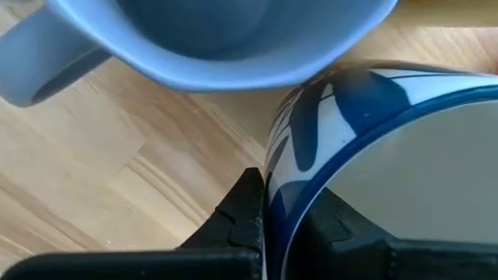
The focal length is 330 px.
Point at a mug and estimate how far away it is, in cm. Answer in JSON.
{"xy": [228, 14], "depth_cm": 16.5}
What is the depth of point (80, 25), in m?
0.066
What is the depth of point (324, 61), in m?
0.077
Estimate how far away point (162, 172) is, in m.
0.219
